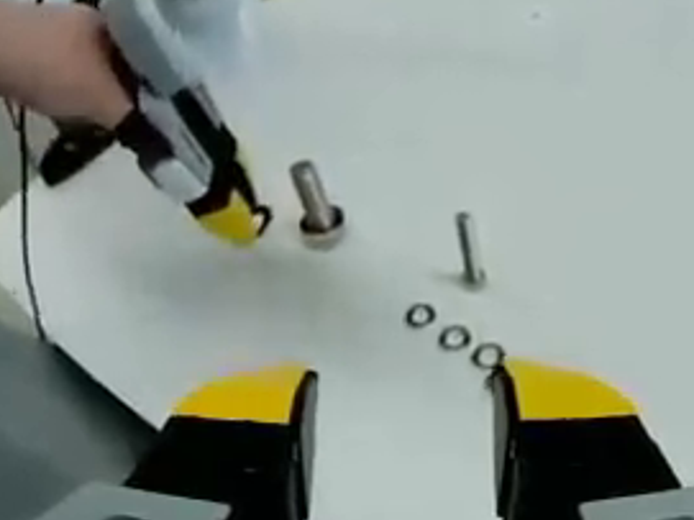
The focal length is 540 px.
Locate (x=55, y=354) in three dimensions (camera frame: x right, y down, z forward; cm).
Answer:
(-23.5, 8.9, 39.4)

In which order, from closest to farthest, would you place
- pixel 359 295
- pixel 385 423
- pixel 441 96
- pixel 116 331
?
pixel 385 423 < pixel 359 295 < pixel 116 331 < pixel 441 96

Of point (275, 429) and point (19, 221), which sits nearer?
point (275, 429)

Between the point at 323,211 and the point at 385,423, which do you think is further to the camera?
the point at 323,211

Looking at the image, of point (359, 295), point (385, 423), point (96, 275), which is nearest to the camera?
point (385, 423)

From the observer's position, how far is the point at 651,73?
445 millimetres

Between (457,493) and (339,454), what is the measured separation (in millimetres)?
68

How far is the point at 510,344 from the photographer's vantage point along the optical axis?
0.309 metres

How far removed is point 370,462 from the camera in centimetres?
28.4

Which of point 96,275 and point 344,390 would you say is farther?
point 96,275

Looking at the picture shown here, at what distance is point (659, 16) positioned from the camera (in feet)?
1.674

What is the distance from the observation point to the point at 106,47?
0.247 meters

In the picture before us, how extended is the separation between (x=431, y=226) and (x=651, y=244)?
0.518 feet

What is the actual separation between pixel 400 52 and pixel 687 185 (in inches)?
14.47

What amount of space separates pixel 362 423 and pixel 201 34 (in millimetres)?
223

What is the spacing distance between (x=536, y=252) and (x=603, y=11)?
39.5 cm

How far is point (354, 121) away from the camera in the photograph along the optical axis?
514 millimetres

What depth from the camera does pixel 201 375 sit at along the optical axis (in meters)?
0.351

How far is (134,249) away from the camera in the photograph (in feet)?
1.518

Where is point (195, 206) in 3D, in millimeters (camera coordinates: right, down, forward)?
(-88, -29, 309)

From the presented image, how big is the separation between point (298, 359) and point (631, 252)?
0.226 metres

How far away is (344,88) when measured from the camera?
22.33 inches

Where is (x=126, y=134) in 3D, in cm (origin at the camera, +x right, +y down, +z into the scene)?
(-11.9, -6.2, 26.9)
